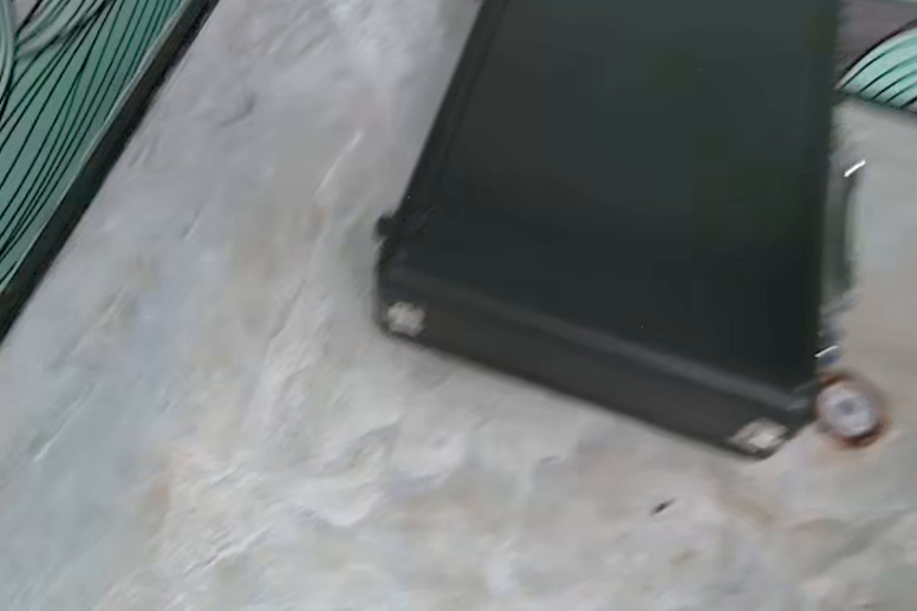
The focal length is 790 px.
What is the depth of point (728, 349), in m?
0.347
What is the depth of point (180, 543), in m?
0.350
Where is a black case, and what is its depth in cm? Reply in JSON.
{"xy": [602, 233], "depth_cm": 37.3}
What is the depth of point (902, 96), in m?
0.536
